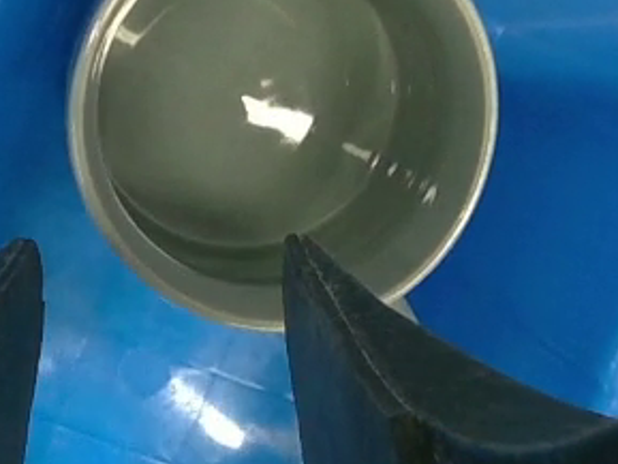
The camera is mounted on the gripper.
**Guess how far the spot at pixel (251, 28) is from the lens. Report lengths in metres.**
roughly 0.246 meters

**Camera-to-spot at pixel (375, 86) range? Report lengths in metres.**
roughly 0.253 meters

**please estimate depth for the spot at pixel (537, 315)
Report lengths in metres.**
roughly 0.197 meters

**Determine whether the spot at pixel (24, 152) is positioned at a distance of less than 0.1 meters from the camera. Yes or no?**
no

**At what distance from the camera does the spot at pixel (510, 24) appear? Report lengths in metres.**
roughly 0.240 meters

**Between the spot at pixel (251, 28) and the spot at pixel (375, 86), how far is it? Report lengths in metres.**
roughly 0.041 meters

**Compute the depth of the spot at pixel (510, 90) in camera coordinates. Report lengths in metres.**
roughly 0.247 meters

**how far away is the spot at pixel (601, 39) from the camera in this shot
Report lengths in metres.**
roughly 0.209 meters

